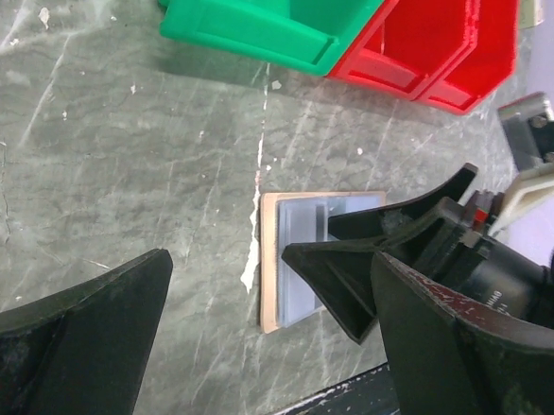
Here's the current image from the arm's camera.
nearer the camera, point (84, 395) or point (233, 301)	Point (84, 395)
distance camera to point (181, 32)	188 mm
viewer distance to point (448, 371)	82 mm
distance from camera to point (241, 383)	273 mm
